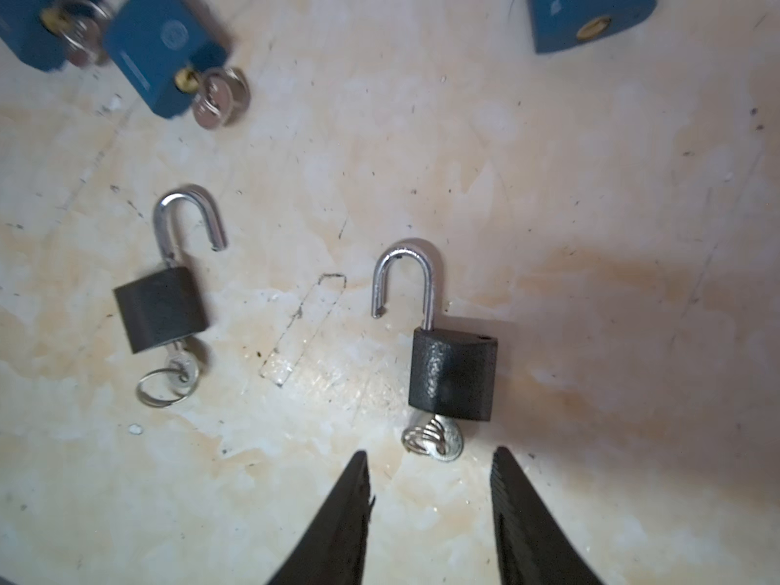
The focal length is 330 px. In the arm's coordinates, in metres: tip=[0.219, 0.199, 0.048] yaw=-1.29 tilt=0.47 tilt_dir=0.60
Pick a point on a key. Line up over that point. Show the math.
Key: at (168, 379)
Where the gripper would land: (439, 417)
Gap right in the image ≈ -0.119 m
Gap up in the image ≈ 0.012 m
Image right, in the arm's axes = (cos(yaw), sin(yaw)) = (cos(-1.29), sin(-1.29)) = (0.277, -0.961)
Image up, in the arm's axes = (-sin(yaw), cos(yaw)) = (0.961, 0.277)
Move = gap right × image right + gap up × image up = -0.119 × (0.277, -0.961) + 0.012 × (0.961, 0.277) = (-0.021, 0.118) m
Goal = tip + move = (0.219, 0.199) + (-0.021, 0.118) = (0.198, 0.317) m
Distance to move = √((-0.021)² + 0.118²) = 0.120 m
Lined up to begin with (within 0.02 m)? 0.120 ≥ 0.02, so no
